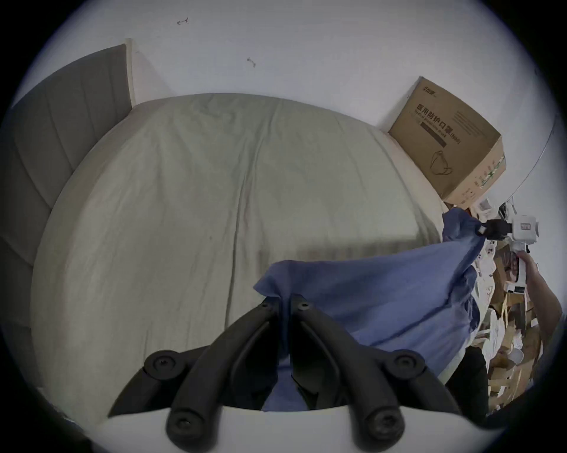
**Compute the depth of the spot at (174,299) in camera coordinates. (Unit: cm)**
17.1 cm

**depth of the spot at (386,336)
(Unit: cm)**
18.2 cm

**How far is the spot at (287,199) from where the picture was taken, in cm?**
29.9 cm

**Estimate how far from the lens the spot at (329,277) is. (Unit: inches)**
7.9 in

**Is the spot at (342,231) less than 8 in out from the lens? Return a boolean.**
false

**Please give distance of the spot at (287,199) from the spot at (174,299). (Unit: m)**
0.240 m

